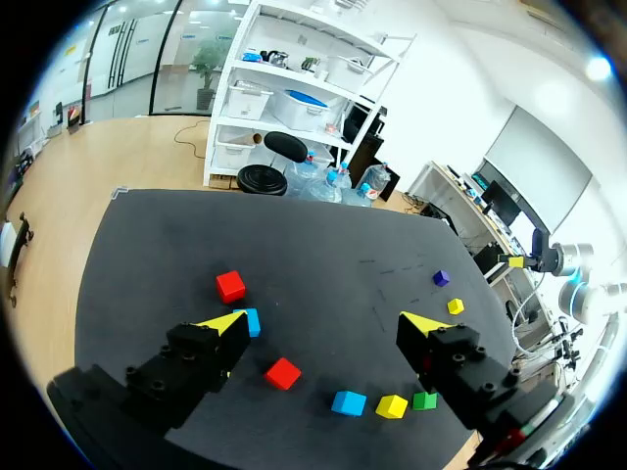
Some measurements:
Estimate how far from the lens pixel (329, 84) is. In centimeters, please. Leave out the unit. 115.3
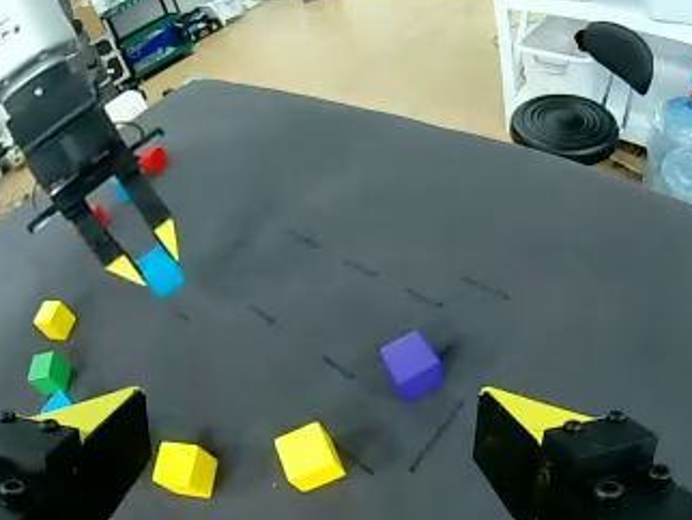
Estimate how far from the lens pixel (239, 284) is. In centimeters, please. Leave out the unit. 40.9
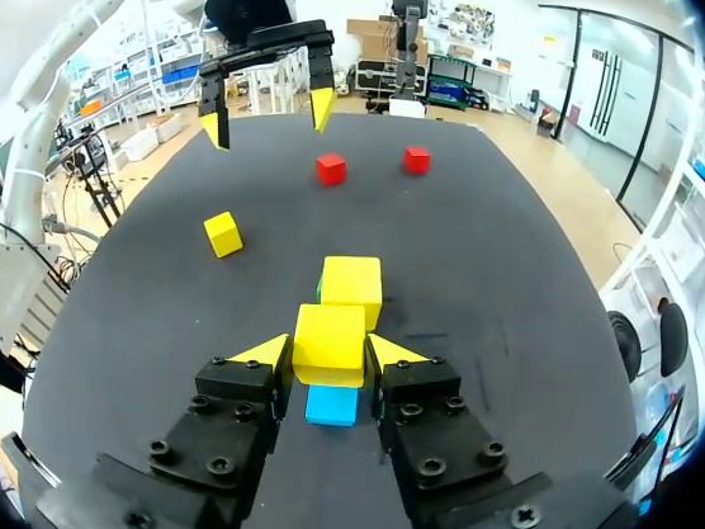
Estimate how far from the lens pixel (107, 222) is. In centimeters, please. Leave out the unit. 102.9
